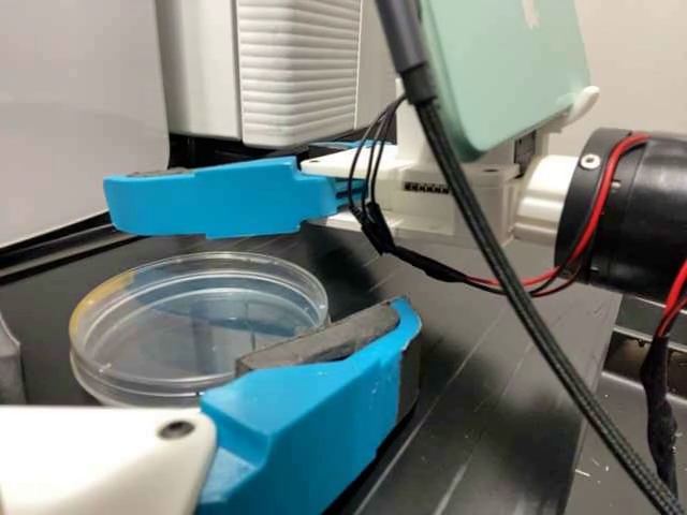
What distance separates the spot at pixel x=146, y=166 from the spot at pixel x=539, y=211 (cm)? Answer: 39.5 cm
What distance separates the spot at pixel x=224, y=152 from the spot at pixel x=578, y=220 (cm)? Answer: 42.8 cm
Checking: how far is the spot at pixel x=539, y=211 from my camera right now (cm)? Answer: 17.7 cm
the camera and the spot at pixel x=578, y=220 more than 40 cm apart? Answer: no
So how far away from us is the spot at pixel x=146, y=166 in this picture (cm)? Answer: 46.8 cm
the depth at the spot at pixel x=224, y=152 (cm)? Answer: 52.8 cm
